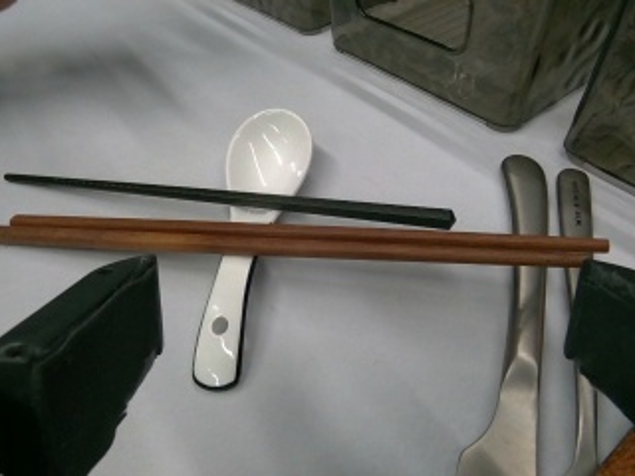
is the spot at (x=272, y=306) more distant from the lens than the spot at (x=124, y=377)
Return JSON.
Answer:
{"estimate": true}
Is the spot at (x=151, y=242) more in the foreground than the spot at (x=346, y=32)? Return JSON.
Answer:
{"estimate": true}
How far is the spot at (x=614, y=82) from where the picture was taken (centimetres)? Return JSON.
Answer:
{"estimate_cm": 16.8}
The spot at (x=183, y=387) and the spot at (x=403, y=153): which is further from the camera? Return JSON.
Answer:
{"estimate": "spot at (x=403, y=153)"}
